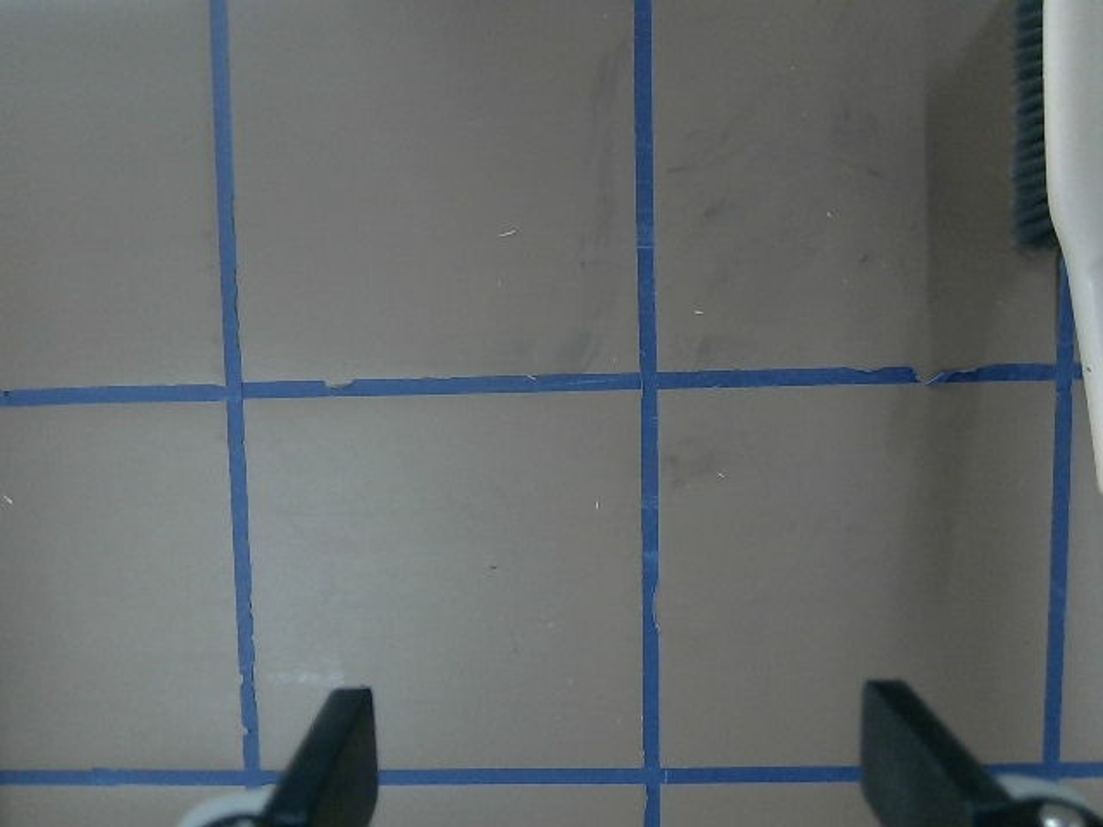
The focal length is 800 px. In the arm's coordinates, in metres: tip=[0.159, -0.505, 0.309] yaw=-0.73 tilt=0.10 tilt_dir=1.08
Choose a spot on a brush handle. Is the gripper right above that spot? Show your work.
Brush handle: at (1078, 119)
Going straight down, the gripper lands at: (593, 509)
Gap right in the image ≈ 0.243 m
Gap up in the image ≈ 0.195 m
Image right, in the arm's axes = (cos(yaw), sin(yaw)) = (cos(-0.73), sin(-0.73)) = (0.745, -0.667)
Image up, in the arm's axes = (-sin(yaw), cos(yaw)) = (0.667, 0.745)
Move = gap right × image right + gap up × image up = 0.243 × (0.745, -0.667) + 0.195 × (0.667, 0.745) = (0.311, -0.017) m
Target = tip + move = (0.159, -0.505) + (0.311, -0.017) = (0.470, -0.522) m
Length of the move = √(0.311² + (-0.017)²) = 0.311 m
Lined up (within 0.02 m)? 0.311 ≥ 0.02, so no
